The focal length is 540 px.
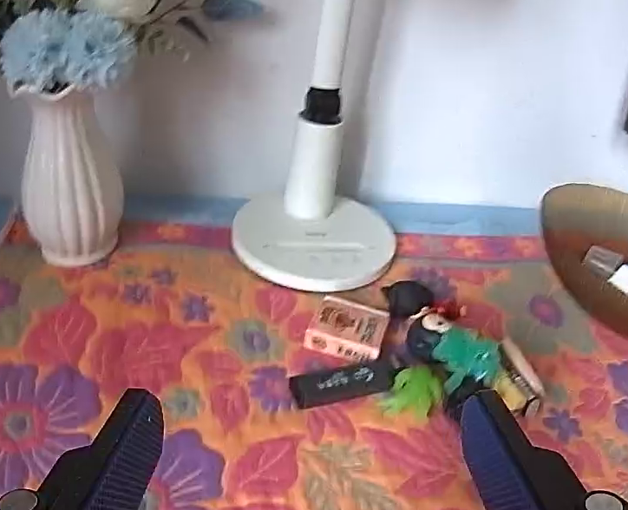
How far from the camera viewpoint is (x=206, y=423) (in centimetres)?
32.1

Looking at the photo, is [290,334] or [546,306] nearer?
[290,334]

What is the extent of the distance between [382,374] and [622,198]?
40.8 centimetres

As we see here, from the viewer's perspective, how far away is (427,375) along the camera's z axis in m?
0.35

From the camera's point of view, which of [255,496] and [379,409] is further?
[379,409]

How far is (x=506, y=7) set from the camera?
519 mm

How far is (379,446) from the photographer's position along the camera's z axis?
0.33m

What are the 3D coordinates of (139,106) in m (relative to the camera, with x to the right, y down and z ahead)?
(-0.180, -0.154, 0.517)

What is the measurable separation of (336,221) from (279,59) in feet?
0.57

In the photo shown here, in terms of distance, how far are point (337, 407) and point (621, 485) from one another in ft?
0.70

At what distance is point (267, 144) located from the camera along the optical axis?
1.860 feet

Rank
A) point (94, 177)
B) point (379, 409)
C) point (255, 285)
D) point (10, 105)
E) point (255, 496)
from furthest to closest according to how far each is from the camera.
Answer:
point (10, 105) > point (255, 285) > point (94, 177) > point (379, 409) > point (255, 496)

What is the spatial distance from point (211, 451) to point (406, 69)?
0.43 meters

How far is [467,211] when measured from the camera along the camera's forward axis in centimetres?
63.4

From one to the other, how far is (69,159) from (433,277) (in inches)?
13.29

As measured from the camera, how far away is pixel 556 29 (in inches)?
21.24

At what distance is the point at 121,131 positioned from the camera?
0.53 meters

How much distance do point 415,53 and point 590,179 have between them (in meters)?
0.32

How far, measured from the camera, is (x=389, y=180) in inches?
24.44

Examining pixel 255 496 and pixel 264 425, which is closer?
pixel 255 496

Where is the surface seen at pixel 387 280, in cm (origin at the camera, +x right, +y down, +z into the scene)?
(6.6, 2.3, 48.0)

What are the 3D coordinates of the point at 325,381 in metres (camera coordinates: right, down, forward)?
(0.008, 0.085, 0.352)

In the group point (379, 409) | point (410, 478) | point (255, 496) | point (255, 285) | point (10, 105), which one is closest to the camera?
point (255, 496)
